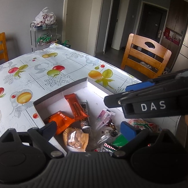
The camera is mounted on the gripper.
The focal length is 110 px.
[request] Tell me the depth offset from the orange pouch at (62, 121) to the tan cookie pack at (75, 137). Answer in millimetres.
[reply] -35 mm
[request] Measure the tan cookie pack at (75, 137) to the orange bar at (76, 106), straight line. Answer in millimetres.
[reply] 92 mm
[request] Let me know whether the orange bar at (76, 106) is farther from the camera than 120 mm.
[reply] Yes
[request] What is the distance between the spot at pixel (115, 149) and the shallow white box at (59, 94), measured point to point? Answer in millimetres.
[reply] 213 mm
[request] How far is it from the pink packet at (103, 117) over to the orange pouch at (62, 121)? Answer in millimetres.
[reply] 105 mm
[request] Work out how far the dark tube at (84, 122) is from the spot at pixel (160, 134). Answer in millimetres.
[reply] 181 mm
